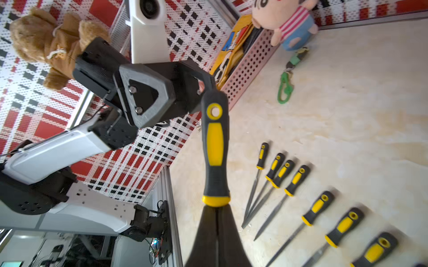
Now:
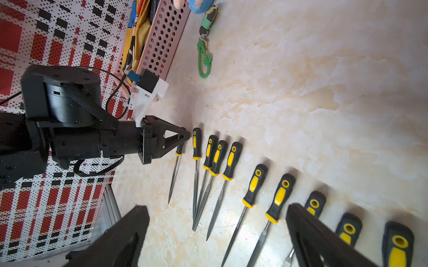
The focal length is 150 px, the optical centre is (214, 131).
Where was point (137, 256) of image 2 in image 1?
on the gripper
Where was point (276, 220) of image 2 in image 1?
[336, 245]
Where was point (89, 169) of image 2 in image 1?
[159, 148]
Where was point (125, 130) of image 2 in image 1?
moved
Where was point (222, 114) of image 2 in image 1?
[294, 138]
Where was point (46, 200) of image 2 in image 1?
[127, 160]
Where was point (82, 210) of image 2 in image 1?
[143, 178]
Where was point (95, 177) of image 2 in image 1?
[160, 157]
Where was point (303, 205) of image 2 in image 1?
[369, 240]
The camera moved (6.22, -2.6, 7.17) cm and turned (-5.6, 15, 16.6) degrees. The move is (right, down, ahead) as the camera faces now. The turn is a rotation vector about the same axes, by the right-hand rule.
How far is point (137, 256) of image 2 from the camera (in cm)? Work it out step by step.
Same point in image 1: it moves with the camera, so can't triangulate
Estimated depth ≈ 8.9 cm
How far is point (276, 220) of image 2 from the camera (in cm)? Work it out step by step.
Same point in image 1: (336, 245)
Lens distortion: small, but non-square pixels can throw off triangulation
Estimated depth ≈ 18.9 cm
